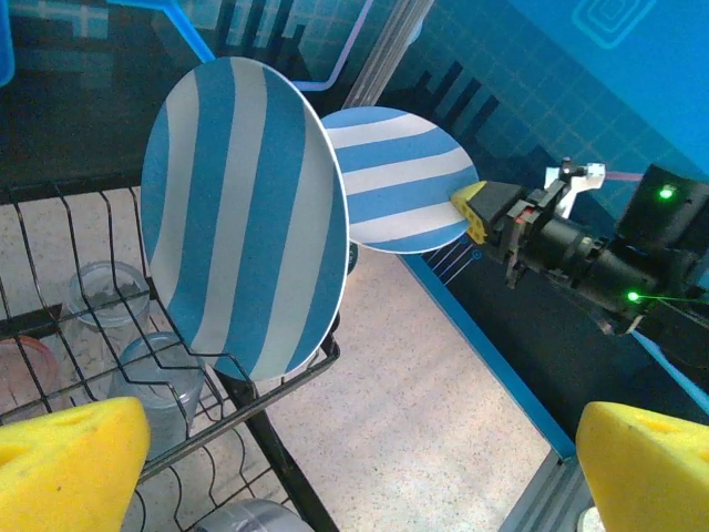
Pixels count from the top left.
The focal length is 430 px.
Prompt: Calculate the distance from the racked plate @ (244, 222) to the dish rack @ (271, 449).
Response: 28.1 centimetres

Prompt: What distance separates the surface at (23, 105) from the surface at (534, 226)?
Response: 55.6 centimetres

Prompt: Work out how far the racked plate @ (244, 222) is from the camera's viewpoint.
Response: 27.1 centimetres

Prompt: How far is the surface at (515, 145) from where the picture was taken?
Response: 66.6 centimetres

Prompt: Estimate the real-world distance between the surface at (297, 236) and the surface at (515, 145).
Response: 53.4 centimetres

Prompt: How far from the surface at (74, 279) is the surface at (195, 139)?
Response: 17.0 centimetres

Prompt: How much distance separates the camera from the surface at (74, 279)?
Response: 35.3 centimetres

